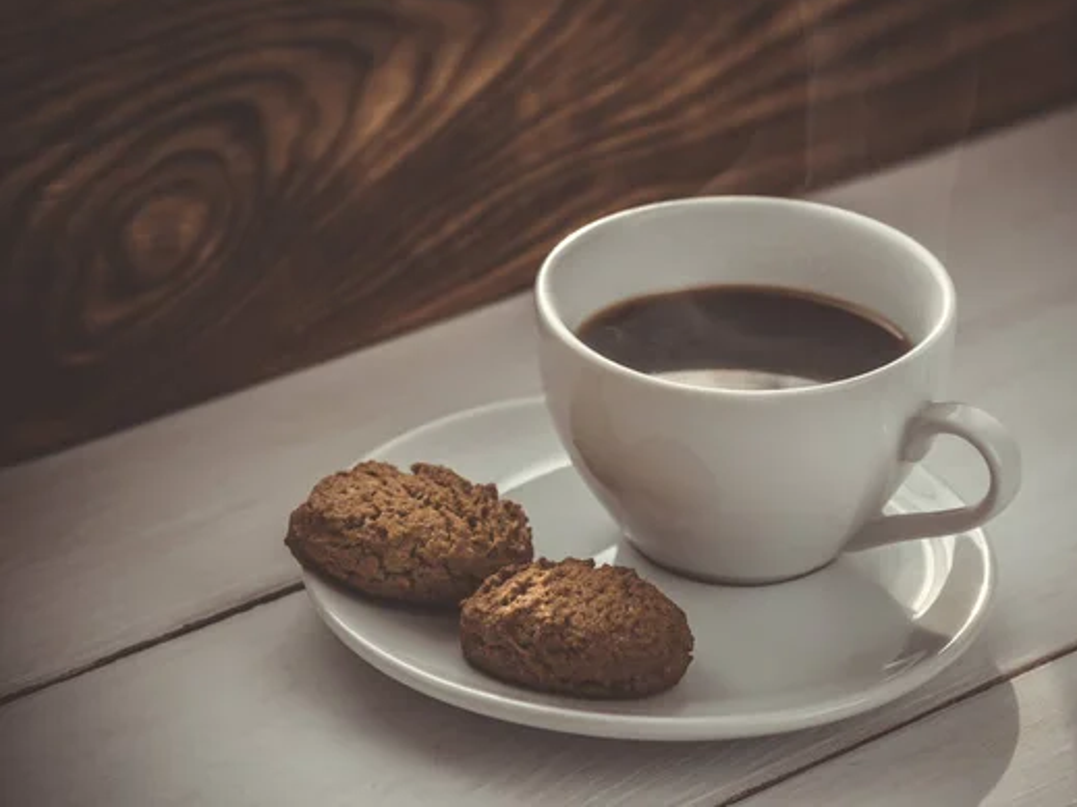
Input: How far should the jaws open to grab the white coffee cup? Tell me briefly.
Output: 8.2 centimeters or so.
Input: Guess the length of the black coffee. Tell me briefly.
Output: 7.4 centimeters.
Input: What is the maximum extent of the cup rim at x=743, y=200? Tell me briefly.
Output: About 9.0 centimeters, I think.
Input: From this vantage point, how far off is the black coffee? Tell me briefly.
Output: That's 61.5 centimeters.
